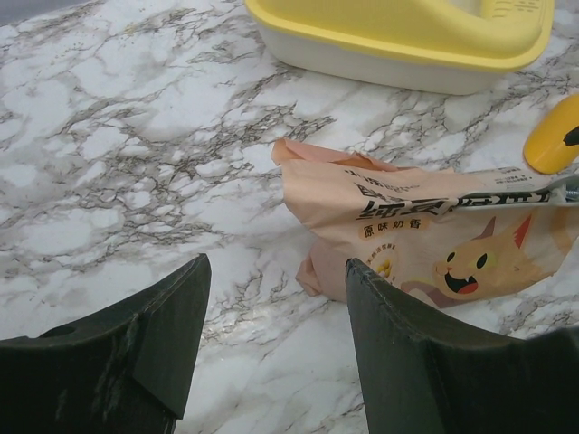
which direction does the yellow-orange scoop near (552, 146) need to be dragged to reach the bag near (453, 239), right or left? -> left
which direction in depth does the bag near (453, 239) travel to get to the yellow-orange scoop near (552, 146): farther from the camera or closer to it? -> farther
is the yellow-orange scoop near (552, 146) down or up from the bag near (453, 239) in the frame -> up
